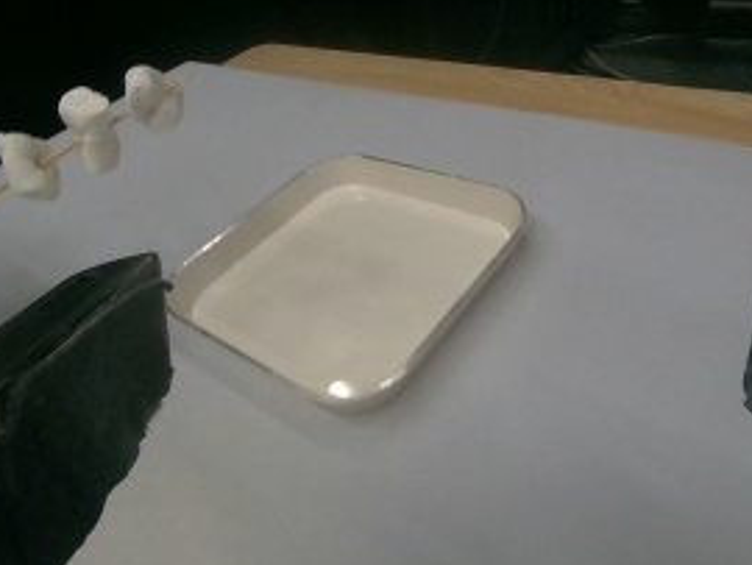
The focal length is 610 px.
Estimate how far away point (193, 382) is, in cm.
28.1
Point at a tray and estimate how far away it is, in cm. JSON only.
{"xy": [332, 285], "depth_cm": 31.2}
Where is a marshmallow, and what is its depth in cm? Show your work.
Location: (151, 96)
Endpoints: (126, 97), (179, 97)
Size in pixels = 179 - 126 = 53 px
Actual size: about 2.0 cm
Distance = focal length * actual size / size in pixels = 610 * 2.0 / 53 = 23.0 cm
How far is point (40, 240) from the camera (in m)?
0.412
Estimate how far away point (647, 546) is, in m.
0.186
